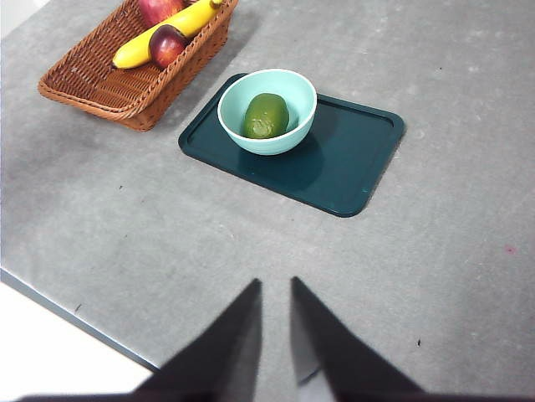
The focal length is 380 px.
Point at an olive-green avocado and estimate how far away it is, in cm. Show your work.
Position in the image: (265, 115)
Opposite edges: (245, 113), (289, 121)
Apparent size = sqrt((289 - 245)^2 + (121 - 113)^2) = 45 px
Physical size: about 5.5 cm
Depth = focal length * physical size / apparent size = 380 * 5.5 / 45 = 46.4 cm
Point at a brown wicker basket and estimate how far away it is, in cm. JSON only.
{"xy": [109, 83], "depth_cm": 59.8}
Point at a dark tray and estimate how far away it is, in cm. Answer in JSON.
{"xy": [343, 162], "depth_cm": 45.4}
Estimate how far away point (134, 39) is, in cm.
57.8
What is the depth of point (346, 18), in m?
0.61
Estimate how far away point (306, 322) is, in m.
0.09
